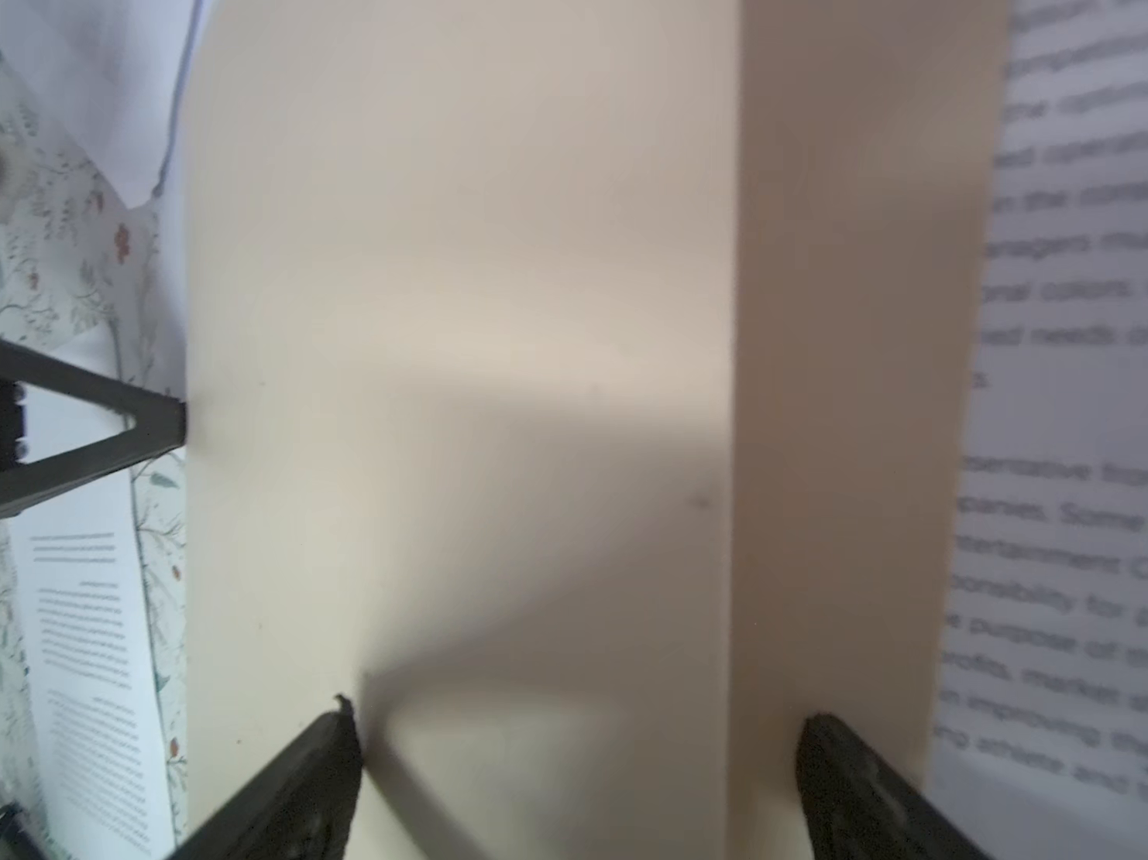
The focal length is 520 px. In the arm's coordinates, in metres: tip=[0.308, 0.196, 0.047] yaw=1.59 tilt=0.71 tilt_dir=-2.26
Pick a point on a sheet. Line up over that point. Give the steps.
Sheet: pixel (1129, 759)
Going straight down, the gripper lands at: (642, 683)
Offset right in the picture ~ 0.079 m
Offset up in the picture ~ 0.007 m (as if seen from straight overhead; perspective puts the point's pixel below the landing spot)
Picture right, in the arm's axes = (cos(yaw), sin(yaw)) = (cos(1.59), sin(1.59)) = (-0.019, 1.000)
Picture up, in the arm's axes = (-sin(yaw), cos(yaw)) = (-1.000, -0.019)
Move = offset right * picture right + offset up * picture up = 0.079 * (-0.019, 1.000) + 0.007 * (-1.000, -0.019) = (-0.009, 0.079) m
New position = tip + move = (0.308, 0.196) + (-0.009, 0.079) = (0.299, 0.275) m
Length of the move = sqrt((-0.009)**2 + 0.079**2) = 0.080 m
Lined up to begin with (within 0.02 m)? 0.080 >= 0.02, so no
